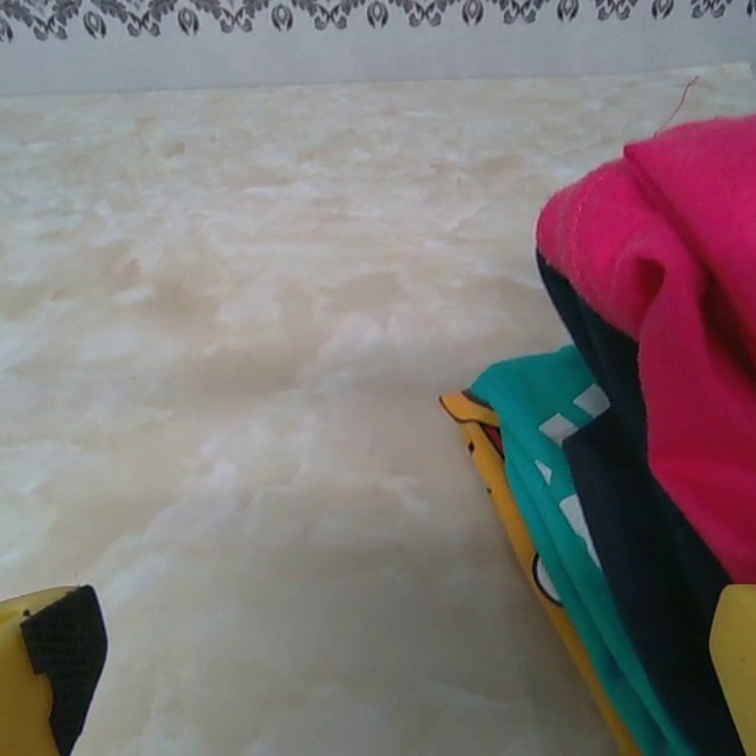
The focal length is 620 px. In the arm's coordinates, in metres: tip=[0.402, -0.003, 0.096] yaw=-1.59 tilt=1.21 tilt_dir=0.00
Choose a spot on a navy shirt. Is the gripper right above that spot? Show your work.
Navy shirt: at (641, 537)
Going straight down, the gripper lands: below the picture
Offset right in the picture ≈ 0.048 m
Offset up in the picture ≈ 0.028 m
Picture right, in the arm's axes = (cos(yaw), sin(yaw)) = (cos(-1.59), sin(-1.59)) = (-0.019, -1.000)
Picture up, in the arm's axes = (-sin(yaw), cos(yaw)) = (1.000, -0.019)
Move = offset right × picture right + offset up × picture up = 0.048 × (-0.019, -1.000) + 0.028 × (1.000, -0.019) = (0.027, -0.049) m
Goal = tip + move = (0.402, -0.003) + (0.027, -0.049) = (0.429, -0.052) m
Distance to move = √(0.027² + (-0.049)²) = 0.056 m
Lined up (within 0.02 m)? 0.056 ≥ 0.02, so no
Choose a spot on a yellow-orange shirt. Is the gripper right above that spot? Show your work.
Yellow-orange shirt: at (507, 511)
Going straight down, the gripper lands: below the picture
Offset right in the picture ≈ 0.027 m
Offset up in the picture ≈ 0.059 m
Picture right, in the arm's axes = (cos(yaw), sin(yaw)) = (cos(-1.59), sin(-1.59)) = (-0.019, -1.000)
Picture up, in the arm's axes = (-sin(yaw), cos(yaw)) = (1.000, -0.019)
Move = offset right × picture right + offset up × picture up = 0.027 × (-0.019, -1.000) + 0.059 × (1.000, -0.019) = (0.058, -0.028) m
Goal = tip + move = (0.402, -0.003) + (0.058, -0.028) = (0.460, -0.031) m
Distance to move = √(0.058² + (-0.028)²) = 0.064 m
Lined up (within 0.02 m)? 0.064 ≥ 0.02, so no
